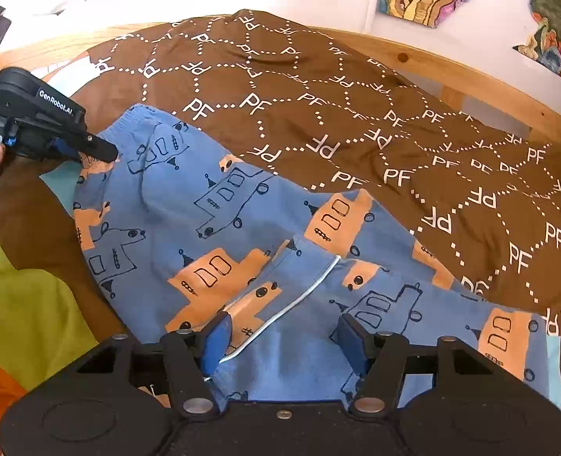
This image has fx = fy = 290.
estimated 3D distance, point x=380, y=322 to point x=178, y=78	0.353 m
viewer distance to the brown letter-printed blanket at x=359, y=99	0.405 m
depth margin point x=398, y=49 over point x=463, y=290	0.245 m
